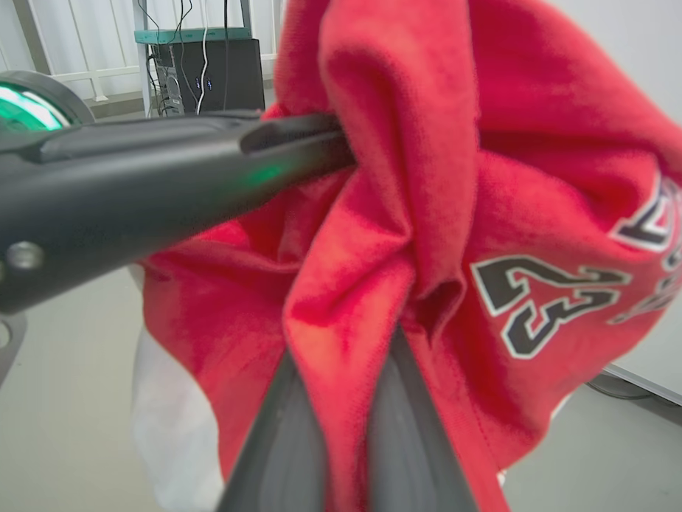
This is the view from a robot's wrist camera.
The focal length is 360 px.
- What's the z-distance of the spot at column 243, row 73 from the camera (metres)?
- 1.791m.
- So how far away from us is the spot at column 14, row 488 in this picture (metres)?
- 0.508m.
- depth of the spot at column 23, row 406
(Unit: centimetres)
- 61.9cm.
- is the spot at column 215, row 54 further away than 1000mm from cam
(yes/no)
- Yes.
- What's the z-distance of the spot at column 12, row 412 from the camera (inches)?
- 23.8in.
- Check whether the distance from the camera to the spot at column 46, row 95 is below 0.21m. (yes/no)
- Yes.
